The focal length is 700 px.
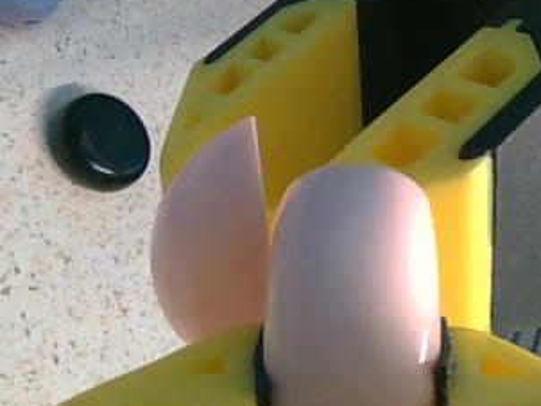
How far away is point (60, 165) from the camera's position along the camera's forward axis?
33.6 centimetres

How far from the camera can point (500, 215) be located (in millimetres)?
112

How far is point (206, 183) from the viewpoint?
4.71 inches

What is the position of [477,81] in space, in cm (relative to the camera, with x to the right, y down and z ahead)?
(3.9, -2.3, 12.5)

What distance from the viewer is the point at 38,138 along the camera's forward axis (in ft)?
1.09

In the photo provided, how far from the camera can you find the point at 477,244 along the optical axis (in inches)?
4.33

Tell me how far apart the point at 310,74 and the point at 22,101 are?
0.21 meters

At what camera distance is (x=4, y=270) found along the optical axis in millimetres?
299

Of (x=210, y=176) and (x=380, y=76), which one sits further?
(x=380, y=76)

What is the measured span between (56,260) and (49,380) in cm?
5.0

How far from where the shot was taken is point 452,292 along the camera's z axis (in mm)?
113

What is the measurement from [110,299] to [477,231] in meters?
0.25

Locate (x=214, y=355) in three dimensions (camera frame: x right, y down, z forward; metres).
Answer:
(-0.006, 0.018, 0.086)

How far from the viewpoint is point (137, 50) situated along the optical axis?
1.314 feet

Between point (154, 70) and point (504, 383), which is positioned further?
point (154, 70)

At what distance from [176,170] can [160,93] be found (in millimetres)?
277

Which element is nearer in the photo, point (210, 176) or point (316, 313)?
point (316, 313)
